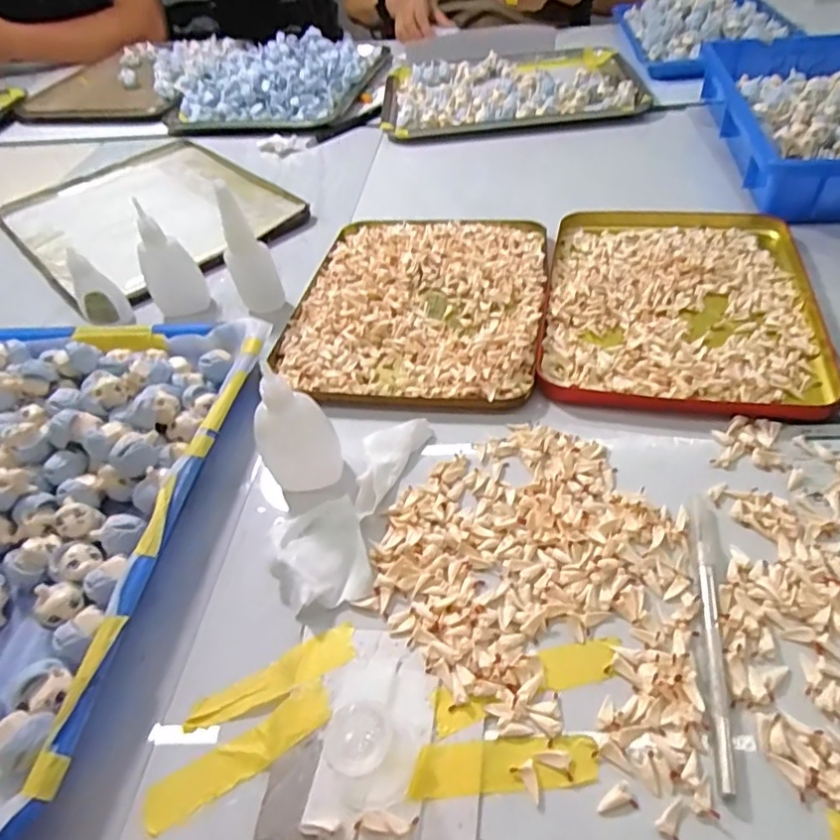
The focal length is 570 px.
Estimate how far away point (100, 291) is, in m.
0.466
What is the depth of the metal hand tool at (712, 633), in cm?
27.9
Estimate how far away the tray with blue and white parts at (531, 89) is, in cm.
79.3
